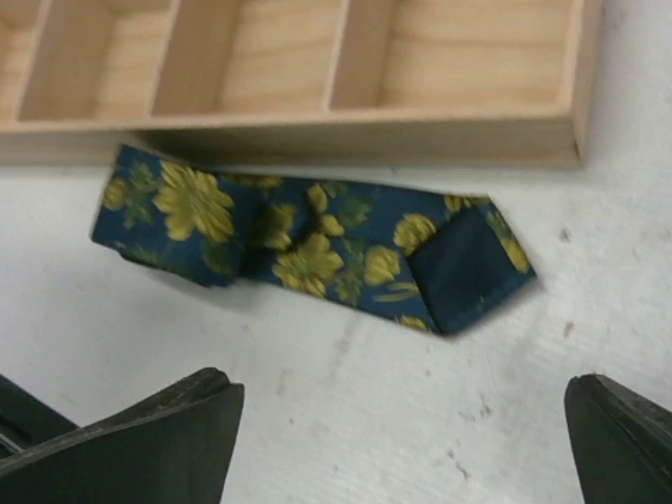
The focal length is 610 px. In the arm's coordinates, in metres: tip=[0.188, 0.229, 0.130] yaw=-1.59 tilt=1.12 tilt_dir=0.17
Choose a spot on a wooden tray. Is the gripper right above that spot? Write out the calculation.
Wooden tray: at (389, 68)
Spot straight below the gripper: (515, 408)
Gap right in the picture ≈ -0.061 m
Gap up in the picture ≈ 0.182 m
Picture right, in the arm's axes = (cos(yaw), sin(yaw)) = (cos(-1.59), sin(-1.59)) = (-0.019, -1.000)
Picture up, in the arm's axes = (-sin(yaw), cos(yaw)) = (1.000, -0.019)
Move = gap right × picture right + gap up × picture up = -0.061 × (-0.019, -1.000) + 0.182 × (1.000, -0.019) = (0.183, 0.058) m
Target = tip + move = (0.188, 0.229) + (0.183, 0.058) = (0.371, 0.287) m
Distance to move = √(0.183² + 0.058²) = 0.192 m
Lined up (within 0.02 m)? 0.192 ≥ 0.02, so no
